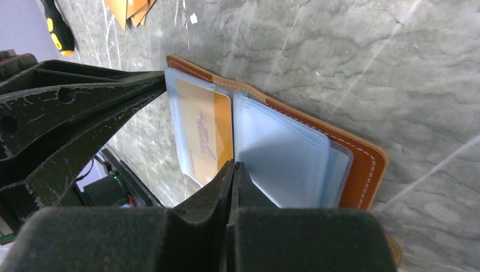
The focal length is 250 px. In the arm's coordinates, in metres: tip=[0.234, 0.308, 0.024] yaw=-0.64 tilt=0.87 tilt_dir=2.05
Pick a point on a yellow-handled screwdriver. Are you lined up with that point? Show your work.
Yellow-handled screwdriver: pixel (60, 32)
Going straight down, the gripper lands at: (250, 157)
Gap right in the picture ≈ -0.365 m
Gap up in the picture ≈ 0.043 m
Picture right, in the arm's axes = (cos(yaw), sin(yaw)) = (cos(-0.64), sin(-0.64)) = (0.802, -0.597)
Picture up, in the arm's axes = (-sin(yaw), cos(yaw)) = (0.597, 0.802)
Move = gap right · picture right + gap up · picture up = -0.365 · (0.802, -0.597) + 0.043 · (0.597, 0.802) = (-0.267, 0.252) m
Target = tip + move = (0.234, 0.308) + (-0.267, 0.252) = (-0.033, 0.560) m
Length of the move = √((-0.267)² + 0.252²) = 0.367 m
Lined up (within 0.02 m)? 0.367 ≥ 0.02, so no
